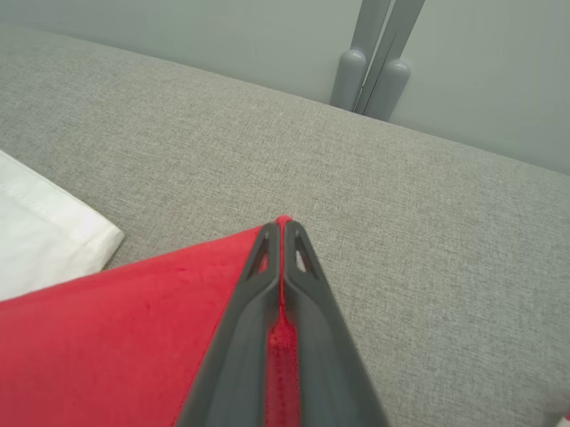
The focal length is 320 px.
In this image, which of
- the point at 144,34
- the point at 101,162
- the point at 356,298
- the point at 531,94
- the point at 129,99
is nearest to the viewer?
the point at 356,298

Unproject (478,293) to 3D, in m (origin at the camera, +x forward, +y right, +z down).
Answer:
(0.181, 0.107, 0.044)

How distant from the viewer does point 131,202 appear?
18.5cm

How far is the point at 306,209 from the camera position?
196 mm

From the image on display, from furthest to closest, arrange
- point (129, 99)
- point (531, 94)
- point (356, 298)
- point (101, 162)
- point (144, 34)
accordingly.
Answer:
point (144, 34) → point (531, 94) → point (129, 99) → point (101, 162) → point (356, 298)

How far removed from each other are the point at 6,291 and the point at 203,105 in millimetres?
169

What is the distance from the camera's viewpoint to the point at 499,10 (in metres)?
0.377

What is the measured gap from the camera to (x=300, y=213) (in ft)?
0.637

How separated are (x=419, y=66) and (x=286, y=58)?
0.204m

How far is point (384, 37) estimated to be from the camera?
1.469 feet

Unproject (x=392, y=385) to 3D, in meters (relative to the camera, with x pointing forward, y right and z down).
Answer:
(0.153, 0.051, 0.081)

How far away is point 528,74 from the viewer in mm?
432

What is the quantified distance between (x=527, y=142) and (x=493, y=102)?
10.6cm

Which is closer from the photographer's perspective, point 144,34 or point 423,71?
point 423,71

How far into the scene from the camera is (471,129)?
53.7 centimetres

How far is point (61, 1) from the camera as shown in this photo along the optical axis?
20.96 inches

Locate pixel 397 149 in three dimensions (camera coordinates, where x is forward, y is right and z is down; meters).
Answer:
(0.237, 0.082, -0.047)

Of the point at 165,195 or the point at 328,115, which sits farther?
the point at 328,115

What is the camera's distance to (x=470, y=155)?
0.245 m

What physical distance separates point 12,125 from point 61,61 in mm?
80

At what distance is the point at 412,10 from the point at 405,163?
0.981ft

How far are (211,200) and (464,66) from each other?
44.2 cm

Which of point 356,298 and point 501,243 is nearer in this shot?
point 356,298
